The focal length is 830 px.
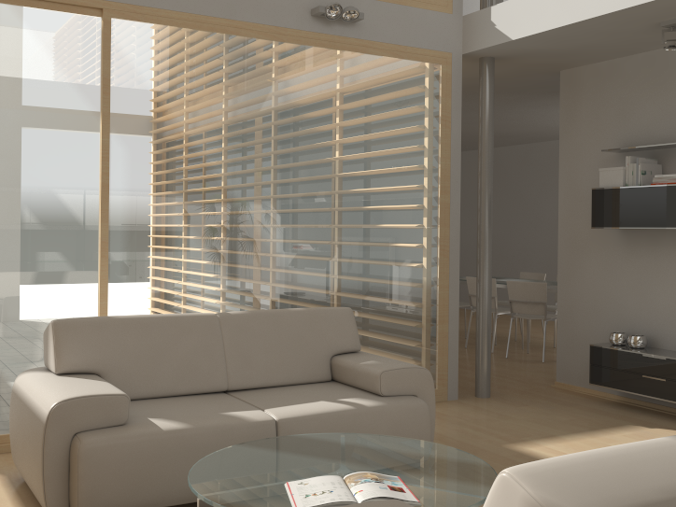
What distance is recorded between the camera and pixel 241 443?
3867mm

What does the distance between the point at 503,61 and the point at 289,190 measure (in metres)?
2.22

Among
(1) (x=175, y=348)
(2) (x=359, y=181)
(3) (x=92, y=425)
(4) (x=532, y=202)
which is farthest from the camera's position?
(4) (x=532, y=202)

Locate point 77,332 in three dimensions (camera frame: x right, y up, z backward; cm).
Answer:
(-132, -40, -421)

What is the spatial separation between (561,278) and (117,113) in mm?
3937

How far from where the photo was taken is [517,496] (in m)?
1.61

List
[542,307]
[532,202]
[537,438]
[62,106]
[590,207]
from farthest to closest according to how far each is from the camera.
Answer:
[532,202], [542,307], [590,207], [537,438], [62,106]

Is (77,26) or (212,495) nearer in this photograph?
(212,495)

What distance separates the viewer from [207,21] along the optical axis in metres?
5.37

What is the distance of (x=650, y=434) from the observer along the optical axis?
543 cm

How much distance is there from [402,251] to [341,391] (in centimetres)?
187

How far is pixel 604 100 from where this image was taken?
21.6ft

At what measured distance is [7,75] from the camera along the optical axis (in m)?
4.81

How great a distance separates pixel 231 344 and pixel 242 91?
1831 mm

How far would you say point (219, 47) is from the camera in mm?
5424

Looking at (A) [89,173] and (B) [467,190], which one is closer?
(A) [89,173]

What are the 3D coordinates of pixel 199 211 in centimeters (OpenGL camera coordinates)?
(-90, 27, -539)

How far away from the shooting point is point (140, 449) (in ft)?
11.9

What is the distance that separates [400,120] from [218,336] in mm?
2421

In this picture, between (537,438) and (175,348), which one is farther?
(537,438)

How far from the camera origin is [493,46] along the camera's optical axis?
6124mm

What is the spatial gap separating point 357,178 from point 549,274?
23.5 ft

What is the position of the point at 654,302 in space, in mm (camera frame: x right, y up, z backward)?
(2376, -364, -6203)
